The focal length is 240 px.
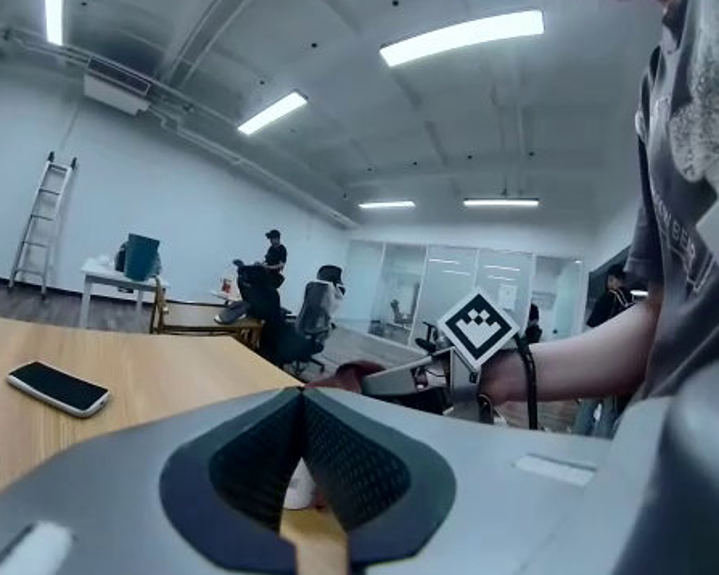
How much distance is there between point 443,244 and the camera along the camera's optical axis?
5299mm

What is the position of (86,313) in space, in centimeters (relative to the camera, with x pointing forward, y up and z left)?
(88.1, -19.6, 160.0)

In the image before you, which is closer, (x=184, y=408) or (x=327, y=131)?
(x=184, y=408)

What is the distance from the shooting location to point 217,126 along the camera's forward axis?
9.651 ft

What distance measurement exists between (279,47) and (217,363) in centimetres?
335.5

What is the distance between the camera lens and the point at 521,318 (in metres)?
4.411

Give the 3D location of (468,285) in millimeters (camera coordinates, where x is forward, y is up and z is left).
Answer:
(4936, 16, -2215)

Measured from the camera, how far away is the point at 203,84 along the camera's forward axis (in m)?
2.343

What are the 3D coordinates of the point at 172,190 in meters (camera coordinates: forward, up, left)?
(2.773, 1.463, 2.739)

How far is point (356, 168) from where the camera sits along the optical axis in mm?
5029

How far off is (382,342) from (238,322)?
4.294 metres

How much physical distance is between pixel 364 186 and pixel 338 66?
324.4cm

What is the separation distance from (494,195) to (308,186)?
4.059m

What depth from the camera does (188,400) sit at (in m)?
0.331

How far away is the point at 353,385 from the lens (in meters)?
0.295

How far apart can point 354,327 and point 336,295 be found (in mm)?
3632

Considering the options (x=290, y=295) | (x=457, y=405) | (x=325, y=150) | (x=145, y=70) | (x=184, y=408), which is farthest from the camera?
(x=290, y=295)

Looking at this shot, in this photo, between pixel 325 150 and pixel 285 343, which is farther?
pixel 325 150

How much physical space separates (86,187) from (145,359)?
3.587 metres

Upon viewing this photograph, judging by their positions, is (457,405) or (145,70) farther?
(145,70)

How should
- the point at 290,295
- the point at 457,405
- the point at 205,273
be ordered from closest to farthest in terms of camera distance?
the point at 457,405 → the point at 205,273 → the point at 290,295

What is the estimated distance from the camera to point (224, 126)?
3.032 metres

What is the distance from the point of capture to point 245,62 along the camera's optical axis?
2.108m
